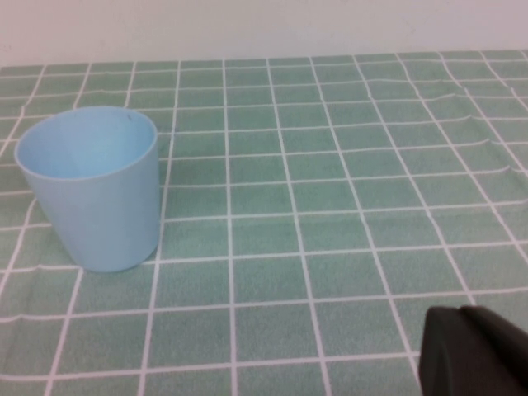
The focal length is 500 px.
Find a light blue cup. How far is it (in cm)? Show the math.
Location: (87, 160)
Edge pixels: (84, 108), (91, 270)
Size in pixels = √((91 - 84)² + (270 - 108)²) = 162 px
Physical size ≈ 10.3 cm
Depth = focal length · physical size / size in pixels = 500 · 10.3 / 162 = 31.8 cm
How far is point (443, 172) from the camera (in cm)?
41.0
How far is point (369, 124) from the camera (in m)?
0.47
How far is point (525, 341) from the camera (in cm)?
9.3
